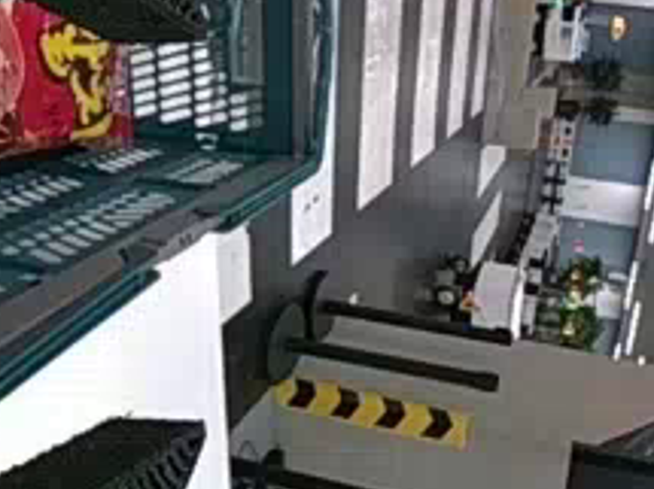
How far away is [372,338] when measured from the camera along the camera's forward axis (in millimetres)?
3194

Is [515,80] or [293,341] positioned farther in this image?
[515,80]

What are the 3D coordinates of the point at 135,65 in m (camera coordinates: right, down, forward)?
(-0.130, -0.126, 0.488)

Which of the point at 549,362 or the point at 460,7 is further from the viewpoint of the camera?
the point at 460,7

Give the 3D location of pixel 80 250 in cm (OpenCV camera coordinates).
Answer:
(-10.7, 0.2, 31.9)

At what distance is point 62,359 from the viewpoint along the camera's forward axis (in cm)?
50.8

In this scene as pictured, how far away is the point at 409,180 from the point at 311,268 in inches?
58.14

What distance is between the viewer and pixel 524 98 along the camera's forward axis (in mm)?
7553

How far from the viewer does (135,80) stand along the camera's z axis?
49.2cm

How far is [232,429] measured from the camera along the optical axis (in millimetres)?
2500

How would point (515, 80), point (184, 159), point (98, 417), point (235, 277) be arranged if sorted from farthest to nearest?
point (515, 80)
point (235, 277)
point (98, 417)
point (184, 159)

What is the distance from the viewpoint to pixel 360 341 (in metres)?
3.18

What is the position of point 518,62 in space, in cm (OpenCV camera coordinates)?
(206.6, -197.8, 684.5)

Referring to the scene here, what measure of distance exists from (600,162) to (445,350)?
12.13m

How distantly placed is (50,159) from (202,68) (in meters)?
0.11

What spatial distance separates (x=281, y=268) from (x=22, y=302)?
238.9 centimetres

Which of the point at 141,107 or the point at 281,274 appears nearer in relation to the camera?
the point at 141,107

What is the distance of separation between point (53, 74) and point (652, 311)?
36.774ft

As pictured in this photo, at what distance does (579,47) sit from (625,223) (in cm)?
622.9

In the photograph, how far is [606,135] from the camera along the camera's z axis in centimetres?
1341.3

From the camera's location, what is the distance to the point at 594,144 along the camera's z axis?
44.623 feet

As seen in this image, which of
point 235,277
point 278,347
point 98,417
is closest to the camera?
point 98,417

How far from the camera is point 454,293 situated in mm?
5751
